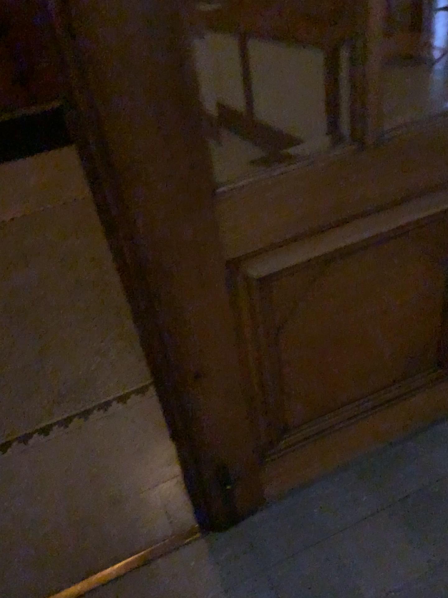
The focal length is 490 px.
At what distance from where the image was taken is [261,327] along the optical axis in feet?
3.83

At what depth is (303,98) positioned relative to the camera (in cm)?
336

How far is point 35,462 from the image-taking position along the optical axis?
5.99 feet

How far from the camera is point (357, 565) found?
1.36 m

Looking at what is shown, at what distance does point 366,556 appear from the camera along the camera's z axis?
4.52ft

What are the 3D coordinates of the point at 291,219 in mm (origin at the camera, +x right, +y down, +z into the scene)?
(146, -155, 1046)

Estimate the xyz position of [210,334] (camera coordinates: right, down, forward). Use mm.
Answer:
(-29, 93, 1108)

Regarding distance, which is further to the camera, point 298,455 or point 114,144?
point 298,455

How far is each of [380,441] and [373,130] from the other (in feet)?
3.43

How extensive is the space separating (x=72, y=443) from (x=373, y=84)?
5.19ft

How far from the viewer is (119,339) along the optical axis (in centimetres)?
237

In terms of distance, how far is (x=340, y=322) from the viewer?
1.27 meters

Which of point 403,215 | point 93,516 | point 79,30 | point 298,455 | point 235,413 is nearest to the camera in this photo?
point 79,30

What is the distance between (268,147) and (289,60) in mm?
771

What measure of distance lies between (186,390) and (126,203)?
49 cm

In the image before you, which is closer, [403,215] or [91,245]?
[403,215]

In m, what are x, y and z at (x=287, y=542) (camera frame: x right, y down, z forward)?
(0.19, 0.73, 1.44)

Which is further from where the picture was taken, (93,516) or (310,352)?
(93,516)

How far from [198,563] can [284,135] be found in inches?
122

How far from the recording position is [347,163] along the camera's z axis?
1.03 m

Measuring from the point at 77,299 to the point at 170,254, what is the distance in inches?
73.7

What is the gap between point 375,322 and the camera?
1.33 metres

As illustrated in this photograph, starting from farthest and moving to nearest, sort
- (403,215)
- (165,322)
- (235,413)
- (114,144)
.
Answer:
(235,413)
(403,215)
(165,322)
(114,144)
